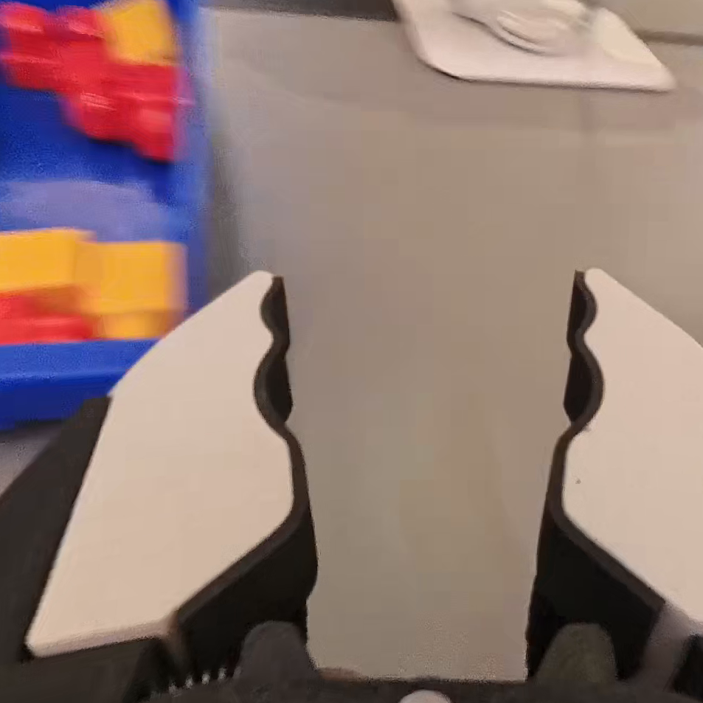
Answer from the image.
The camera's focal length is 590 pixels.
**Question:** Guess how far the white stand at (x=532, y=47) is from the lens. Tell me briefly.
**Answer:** About 476 millimetres.

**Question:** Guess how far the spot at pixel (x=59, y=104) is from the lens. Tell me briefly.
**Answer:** About 373 millimetres.

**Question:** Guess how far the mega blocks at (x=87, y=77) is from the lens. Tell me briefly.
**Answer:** About 336 millimetres.

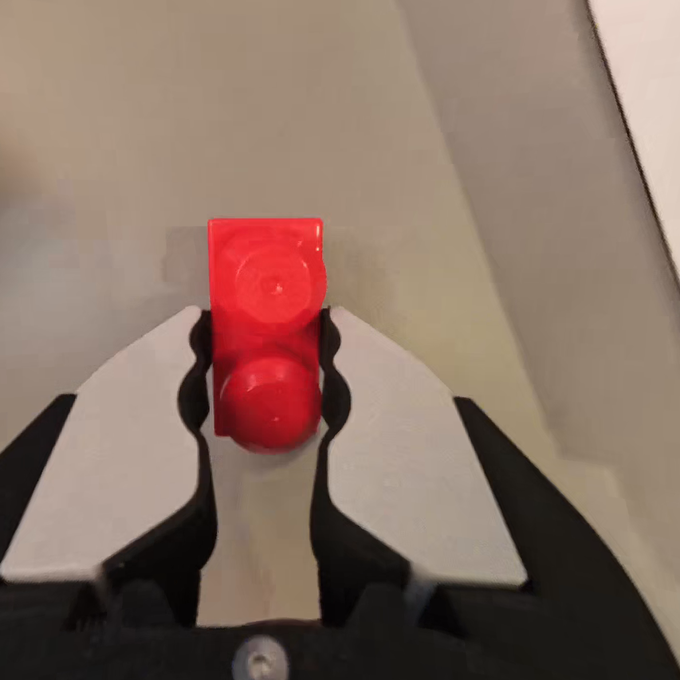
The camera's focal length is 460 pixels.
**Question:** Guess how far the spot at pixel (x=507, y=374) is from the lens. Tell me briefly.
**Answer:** About 198 millimetres.

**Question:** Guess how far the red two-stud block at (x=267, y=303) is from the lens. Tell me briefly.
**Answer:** About 107 millimetres.

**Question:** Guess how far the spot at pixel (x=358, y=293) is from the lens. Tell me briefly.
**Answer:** About 185 millimetres.

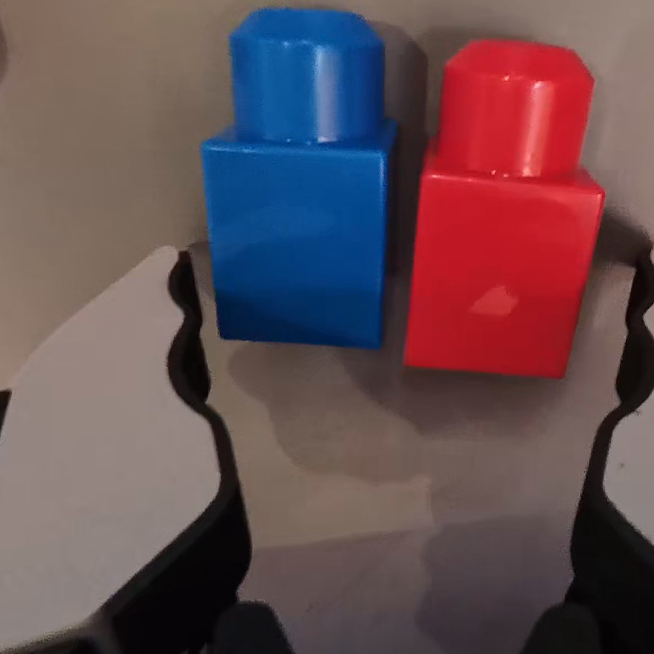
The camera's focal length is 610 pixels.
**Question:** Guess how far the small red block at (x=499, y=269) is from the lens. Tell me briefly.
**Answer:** About 105 millimetres.

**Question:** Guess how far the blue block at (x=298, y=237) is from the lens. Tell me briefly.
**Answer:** About 109 millimetres.

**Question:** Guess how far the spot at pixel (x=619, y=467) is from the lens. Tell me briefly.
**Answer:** About 71 millimetres.

